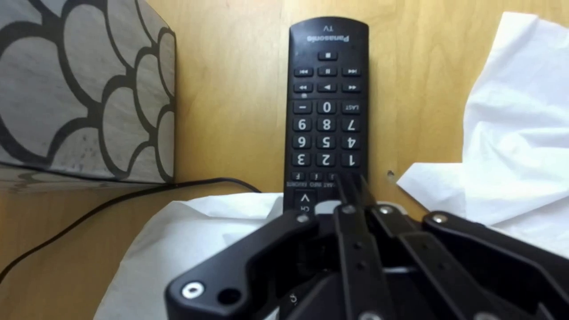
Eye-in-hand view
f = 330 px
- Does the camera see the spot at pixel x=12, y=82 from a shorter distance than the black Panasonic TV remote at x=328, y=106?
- Yes
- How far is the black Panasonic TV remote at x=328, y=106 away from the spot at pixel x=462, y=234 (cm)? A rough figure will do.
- As the crow flies, the black Panasonic TV remote at x=328, y=106 to the spot at pixel x=462, y=234 is 11 cm.
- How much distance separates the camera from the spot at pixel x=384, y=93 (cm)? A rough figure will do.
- The spot at pixel x=384, y=93 sits 22 cm from the camera.
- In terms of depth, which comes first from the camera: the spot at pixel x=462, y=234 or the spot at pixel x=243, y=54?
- Of the spot at pixel x=243, y=54 and the spot at pixel x=462, y=234, the one nearer the lens is the spot at pixel x=462, y=234.
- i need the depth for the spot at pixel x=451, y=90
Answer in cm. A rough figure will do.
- The distance between the camera and the spot at pixel x=451, y=90 comes out to 21 cm.
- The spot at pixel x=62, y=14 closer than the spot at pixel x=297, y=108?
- Yes
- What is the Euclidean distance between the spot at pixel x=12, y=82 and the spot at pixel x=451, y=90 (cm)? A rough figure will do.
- The 3D distance between the spot at pixel x=12, y=82 and the spot at pixel x=451, y=90 comes to 23 cm.
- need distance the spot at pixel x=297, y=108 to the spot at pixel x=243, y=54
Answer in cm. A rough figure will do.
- The straight-line distance between the spot at pixel x=297, y=108 and the spot at pixel x=243, y=54 is 7 cm.
